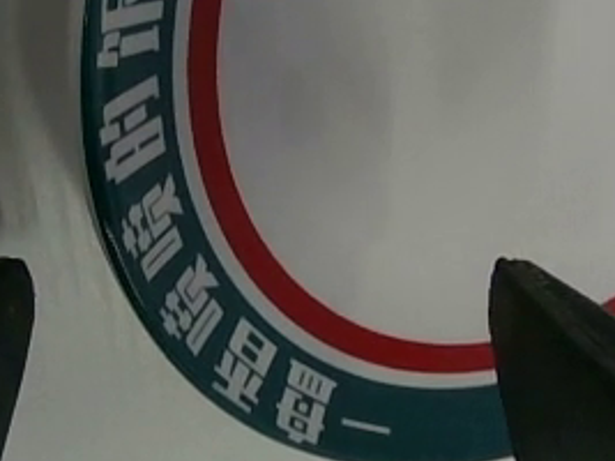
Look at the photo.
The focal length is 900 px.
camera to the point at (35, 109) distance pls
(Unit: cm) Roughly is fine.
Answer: roughly 15 cm
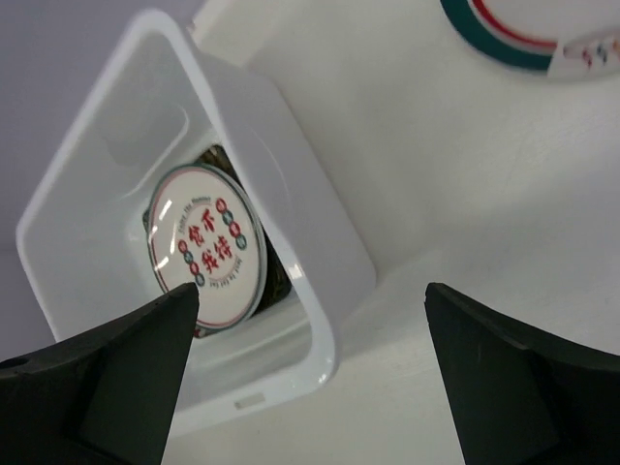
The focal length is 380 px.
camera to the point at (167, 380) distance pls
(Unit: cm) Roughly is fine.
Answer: roughly 12 cm
